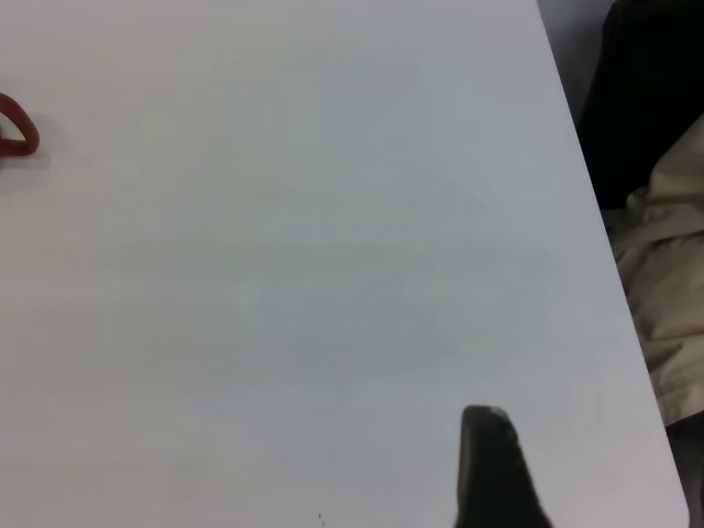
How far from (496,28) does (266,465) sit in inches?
18.51

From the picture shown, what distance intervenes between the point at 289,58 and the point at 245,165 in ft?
0.424

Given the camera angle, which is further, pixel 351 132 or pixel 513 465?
pixel 351 132

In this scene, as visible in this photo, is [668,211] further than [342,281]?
Yes

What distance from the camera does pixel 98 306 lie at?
0.473m

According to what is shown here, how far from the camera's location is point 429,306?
1.626ft

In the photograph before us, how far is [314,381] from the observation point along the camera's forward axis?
45.9 cm

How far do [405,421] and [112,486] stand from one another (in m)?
0.189

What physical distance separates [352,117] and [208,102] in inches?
4.90

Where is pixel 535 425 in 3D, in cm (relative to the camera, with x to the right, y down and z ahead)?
(12.8, 10.6, 45.6)

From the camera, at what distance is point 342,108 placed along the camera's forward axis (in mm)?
587

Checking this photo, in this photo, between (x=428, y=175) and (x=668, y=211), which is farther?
(x=668, y=211)

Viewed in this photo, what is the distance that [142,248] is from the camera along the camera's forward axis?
0.500 m

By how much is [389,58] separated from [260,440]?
373mm

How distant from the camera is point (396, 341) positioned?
47.9 centimetres

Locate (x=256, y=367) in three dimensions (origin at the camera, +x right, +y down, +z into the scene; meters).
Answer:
(-0.061, 0.068, 0.460)

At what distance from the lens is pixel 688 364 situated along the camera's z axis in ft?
2.576

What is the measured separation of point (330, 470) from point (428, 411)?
0.077m

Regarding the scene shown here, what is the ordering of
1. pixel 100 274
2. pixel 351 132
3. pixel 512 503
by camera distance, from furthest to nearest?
pixel 351 132
pixel 100 274
pixel 512 503

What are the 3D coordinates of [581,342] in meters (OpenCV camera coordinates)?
(0.172, 0.053, 0.491)

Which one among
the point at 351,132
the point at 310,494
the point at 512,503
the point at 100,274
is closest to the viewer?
the point at 512,503

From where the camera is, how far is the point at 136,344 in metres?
0.461

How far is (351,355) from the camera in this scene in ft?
1.543
